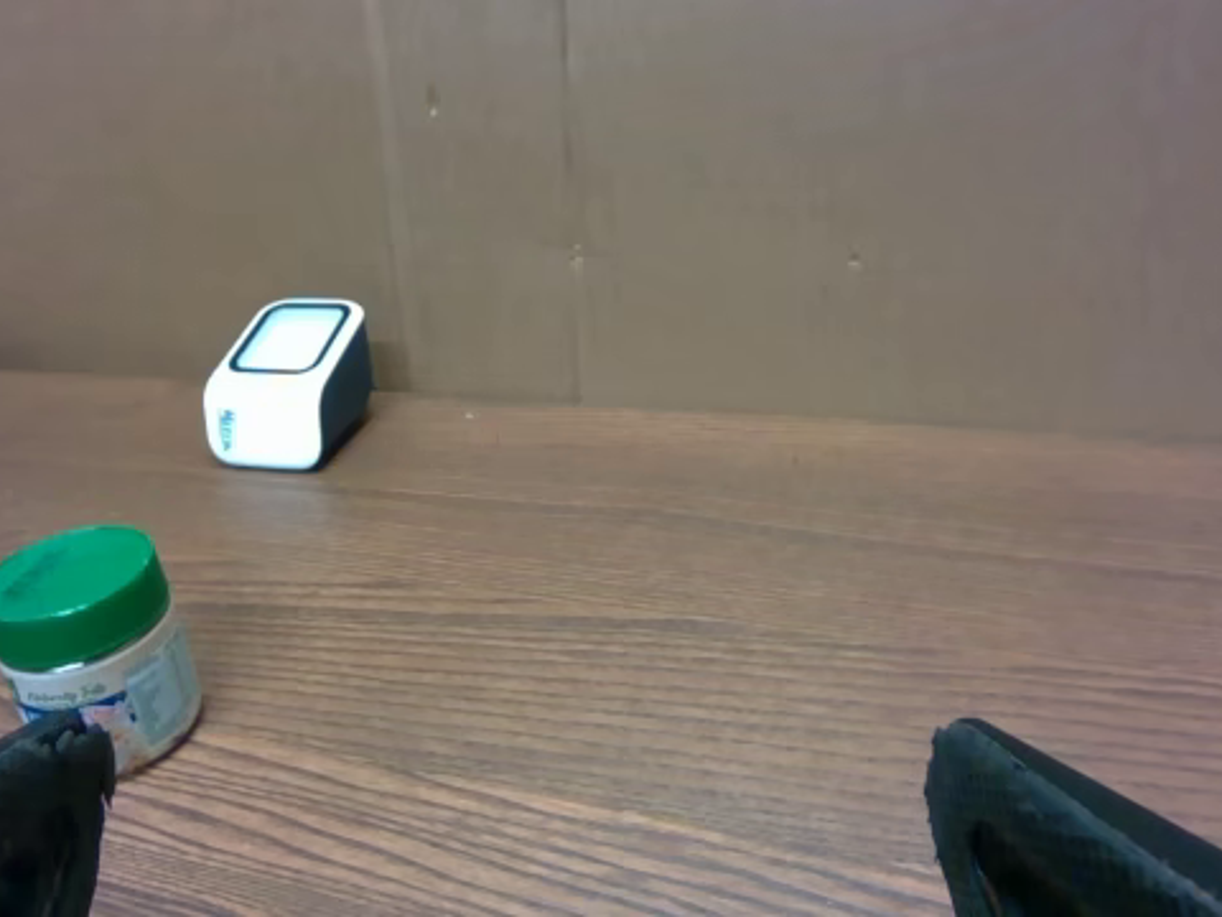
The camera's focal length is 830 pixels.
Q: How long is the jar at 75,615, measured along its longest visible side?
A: Approximately 10.0 centimeters
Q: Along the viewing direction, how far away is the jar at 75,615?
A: Approximately 29.8 centimeters
